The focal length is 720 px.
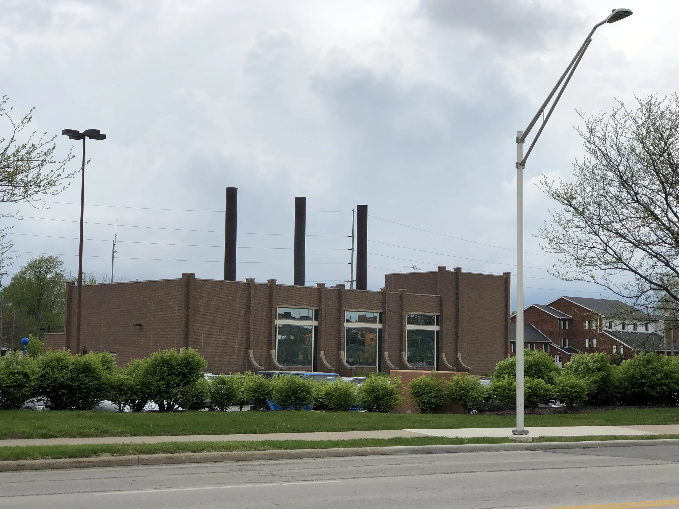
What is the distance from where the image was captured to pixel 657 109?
25.5m

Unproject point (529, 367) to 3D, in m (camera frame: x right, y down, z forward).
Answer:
(6.94, 4.13, 26.41)

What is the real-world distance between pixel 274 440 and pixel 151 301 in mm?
42721

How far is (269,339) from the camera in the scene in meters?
57.8

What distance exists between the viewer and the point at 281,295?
59000mm

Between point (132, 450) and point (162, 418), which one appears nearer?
point (132, 450)

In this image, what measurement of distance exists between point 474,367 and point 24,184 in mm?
58127

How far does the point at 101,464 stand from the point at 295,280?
168 feet

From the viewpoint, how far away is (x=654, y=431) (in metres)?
20.6

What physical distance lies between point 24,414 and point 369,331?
154ft

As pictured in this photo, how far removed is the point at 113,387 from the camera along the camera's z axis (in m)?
21.1

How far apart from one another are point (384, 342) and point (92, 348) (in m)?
24.6

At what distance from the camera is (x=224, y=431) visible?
17.4m

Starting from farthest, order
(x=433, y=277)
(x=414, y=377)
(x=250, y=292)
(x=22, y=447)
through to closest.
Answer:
(x=433, y=277)
(x=250, y=292)
(x=414, y=377)
(x=22, y=447)

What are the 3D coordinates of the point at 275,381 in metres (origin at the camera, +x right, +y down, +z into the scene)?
(-2.07, 4.11, 23.53)

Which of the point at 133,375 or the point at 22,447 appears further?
the point at 133,375

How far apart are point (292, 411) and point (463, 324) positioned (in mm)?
49484

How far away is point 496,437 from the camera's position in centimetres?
1777

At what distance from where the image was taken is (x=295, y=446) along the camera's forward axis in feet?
49.3

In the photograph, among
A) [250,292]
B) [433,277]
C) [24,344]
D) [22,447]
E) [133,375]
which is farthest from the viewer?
[433,277]

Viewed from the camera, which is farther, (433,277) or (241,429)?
(433,277)

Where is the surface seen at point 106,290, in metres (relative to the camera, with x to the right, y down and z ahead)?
(-19.06, 2.96, 59.41)

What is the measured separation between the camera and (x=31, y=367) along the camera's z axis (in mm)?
19750
